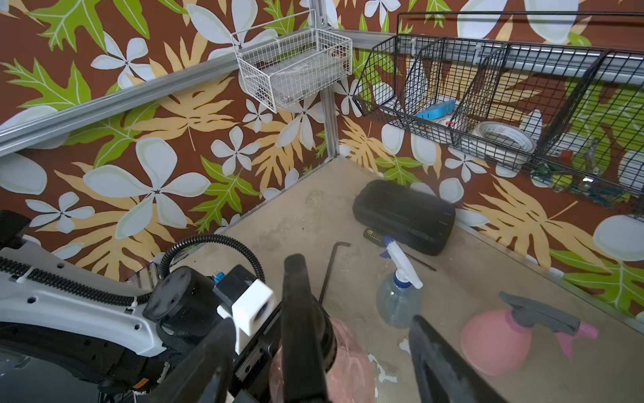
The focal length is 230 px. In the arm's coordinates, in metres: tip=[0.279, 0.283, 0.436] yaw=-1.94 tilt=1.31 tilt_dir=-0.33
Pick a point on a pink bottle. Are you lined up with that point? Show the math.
Pink bottle: pixel (495, 346)
Going straight down, the gripper lands at: (322, 330)
Error right in the image ≈ 0.230 m
Error up in the image ≈ 0.087 m, after correcting for the viewing angle (in raw pixels, the point is below the landing spot)
Image right, in the arm's axes = (cos(yaw), sin(yaw)) = (cos(-1.94), sin(-1.94)) = (-0.361, -0.933)
Image up, in the arm's axes = (-sin(yaw), cos(yaw)) = (0.933, -0.361)
Move = error right × image right + error up × image up = 0.230 × (-0.361, -0.933) + 0.087 × (0.933, -0.361) = (-0.002, -0.246) m
Goal = tip + move = (0.279, 0.283) + (-0.002, -0.246) = (0.277, 0.037) m
Length of the move = √((-0.002)² + (-0.246)²) = 0.246 m
Lined up (within 0.02 m)? 0.246 ≥ 0.02, so no
